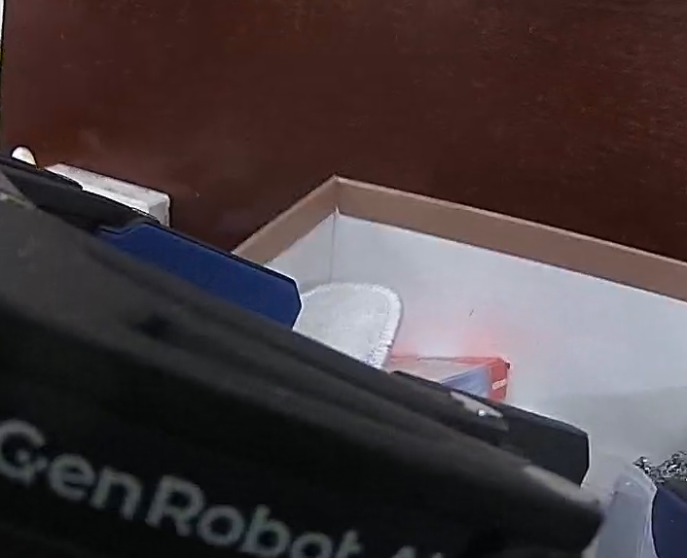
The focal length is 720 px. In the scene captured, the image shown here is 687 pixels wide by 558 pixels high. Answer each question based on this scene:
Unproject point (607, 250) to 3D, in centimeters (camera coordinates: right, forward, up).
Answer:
(9.7, 25.6, 1.1)

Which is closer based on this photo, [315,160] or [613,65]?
[613,65]

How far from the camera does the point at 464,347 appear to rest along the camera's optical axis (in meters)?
0.296

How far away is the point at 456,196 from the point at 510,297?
6.1 centimetres

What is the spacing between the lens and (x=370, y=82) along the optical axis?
0.322 metres

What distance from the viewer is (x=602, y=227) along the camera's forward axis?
0.288m

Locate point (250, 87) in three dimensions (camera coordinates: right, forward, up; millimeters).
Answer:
(-48, 357, 96)

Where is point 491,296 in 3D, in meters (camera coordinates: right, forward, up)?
(0.058, 0.282, -0.007)

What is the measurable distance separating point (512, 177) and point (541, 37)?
62 millimetres

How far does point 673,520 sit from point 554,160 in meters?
0.201

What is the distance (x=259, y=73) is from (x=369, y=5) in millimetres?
70

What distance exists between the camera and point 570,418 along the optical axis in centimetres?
29.1

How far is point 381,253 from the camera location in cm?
29.2

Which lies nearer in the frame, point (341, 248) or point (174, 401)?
point (174, 401)

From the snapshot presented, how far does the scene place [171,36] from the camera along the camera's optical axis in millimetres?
372

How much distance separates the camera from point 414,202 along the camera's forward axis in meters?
0.280

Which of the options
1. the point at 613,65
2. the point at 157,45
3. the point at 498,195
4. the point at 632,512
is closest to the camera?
the point at 632,512

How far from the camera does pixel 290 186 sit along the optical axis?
1.194ft

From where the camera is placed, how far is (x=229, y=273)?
153 mm

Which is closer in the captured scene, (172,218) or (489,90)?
(489,90)

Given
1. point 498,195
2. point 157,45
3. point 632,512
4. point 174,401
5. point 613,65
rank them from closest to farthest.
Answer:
1. point 174,401
2. point 632,512
3. point 613,65
4. point 498,195
5. point 157,45

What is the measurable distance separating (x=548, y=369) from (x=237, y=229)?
18.7 centimetres

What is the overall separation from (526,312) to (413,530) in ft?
0.785
